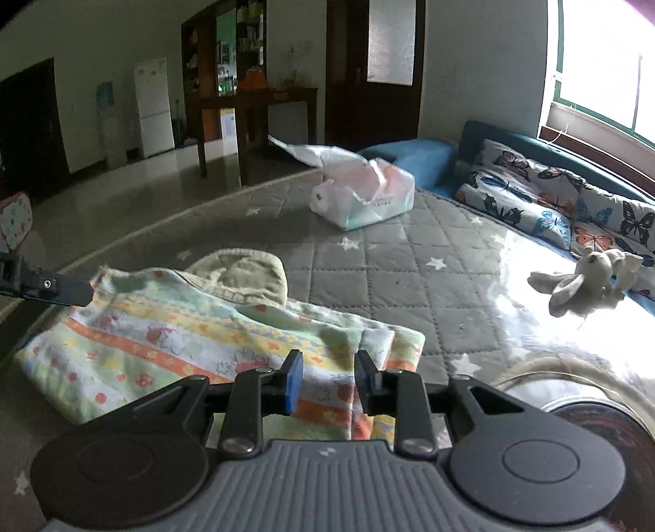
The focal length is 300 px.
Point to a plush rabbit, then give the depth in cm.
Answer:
(585, 278), 26.9 cm

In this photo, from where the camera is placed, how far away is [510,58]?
3.611 feet

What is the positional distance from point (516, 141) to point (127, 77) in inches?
181.80

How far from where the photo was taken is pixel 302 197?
44.8cm

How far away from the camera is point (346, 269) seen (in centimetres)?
30.5

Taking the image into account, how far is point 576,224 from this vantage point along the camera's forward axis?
3.413ft

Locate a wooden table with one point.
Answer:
[254,107]

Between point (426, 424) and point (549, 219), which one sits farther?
point (549, 219)

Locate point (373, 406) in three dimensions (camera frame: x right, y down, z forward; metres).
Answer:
(0.014, 0.039, 0.090)

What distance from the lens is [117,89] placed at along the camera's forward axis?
279.0cm

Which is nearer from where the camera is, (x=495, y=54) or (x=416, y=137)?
(x=495, y=54)

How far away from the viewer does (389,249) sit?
33.6cm

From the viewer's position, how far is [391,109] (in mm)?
1977

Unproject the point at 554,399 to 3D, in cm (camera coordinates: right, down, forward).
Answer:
(18.0, 9.2, 17.9)

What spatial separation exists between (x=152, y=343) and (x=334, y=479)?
7.34 inches

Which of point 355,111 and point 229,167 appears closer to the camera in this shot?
point 355,111

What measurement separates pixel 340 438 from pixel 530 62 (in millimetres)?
1909

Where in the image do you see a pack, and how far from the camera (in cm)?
[364, 196], 35.7 cm

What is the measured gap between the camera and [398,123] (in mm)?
1973

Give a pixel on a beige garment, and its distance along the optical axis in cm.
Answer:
[242,274], 26.3 cm

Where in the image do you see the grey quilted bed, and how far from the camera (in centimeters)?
(409,254), 33.0 centimeters

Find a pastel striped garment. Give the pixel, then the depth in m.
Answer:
[172,339], 0.188 m

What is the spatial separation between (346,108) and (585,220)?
2.009m
